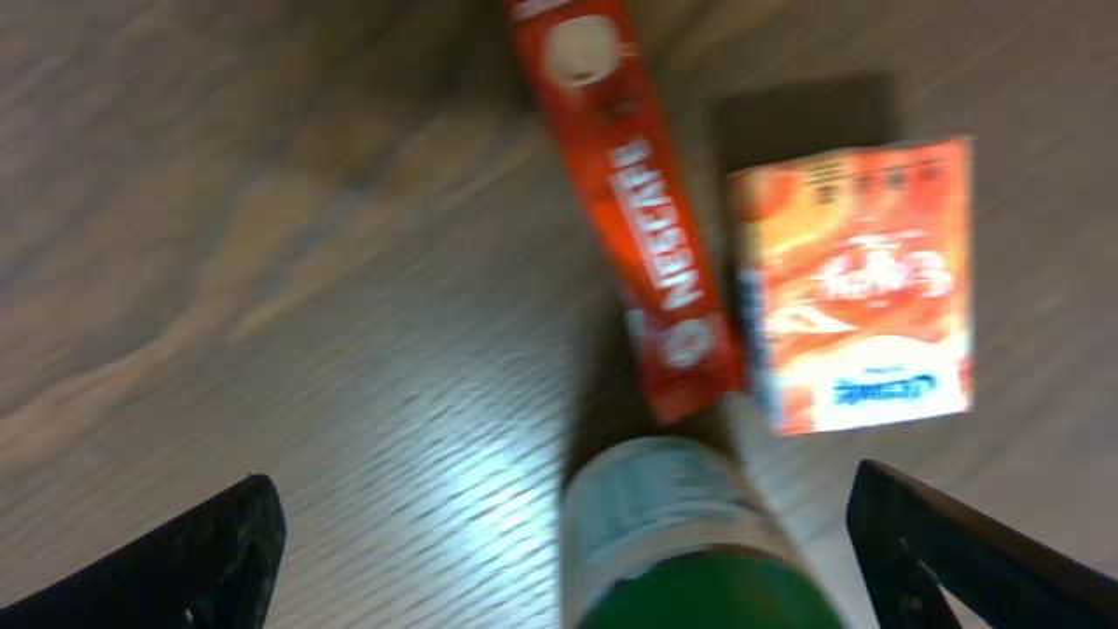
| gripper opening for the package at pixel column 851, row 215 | 5.5 centimeters |
